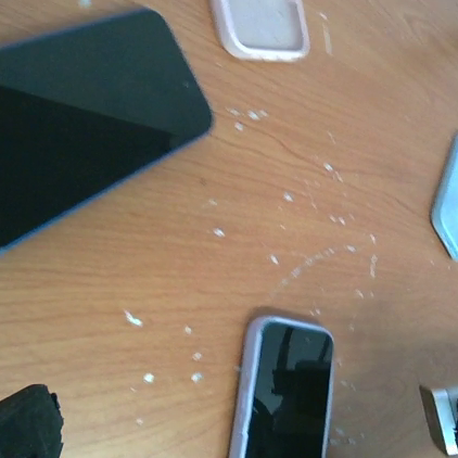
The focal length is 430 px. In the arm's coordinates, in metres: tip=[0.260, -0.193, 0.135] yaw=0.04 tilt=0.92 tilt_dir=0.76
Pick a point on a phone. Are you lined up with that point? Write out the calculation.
Phone: pixel (28, 128)
Going straight down, the gripper lands at: (56, 359)
Gap right in the image ≈ -0.019 m
Gap up in the image ≈ 0.099 m
Image right, in the arm's axes = (cos(yaw), sin(yaw)) = (cos(0.04), sin(0.04)) = (0.999, 0.040)
Image up, in the arm's axes = (-sin(yaw), cos(yaw)) = (-0.040, 0.999)
Move = gap right · image right + gap up · image up = -0.019 · (0.999, 0.040) + 0.099 · (-0.040, 0.999) = (-0.023, 0.098) m
Target = tip + move = (0.260, -0.193) + (-0.023, 0.098) = (0.237, -0.095) m
Distance to move = √((-0.023)² + 0.098²) = 0.101 m
Lined up (within 0.02 m)? 0.101 ≥ 0.02, so no
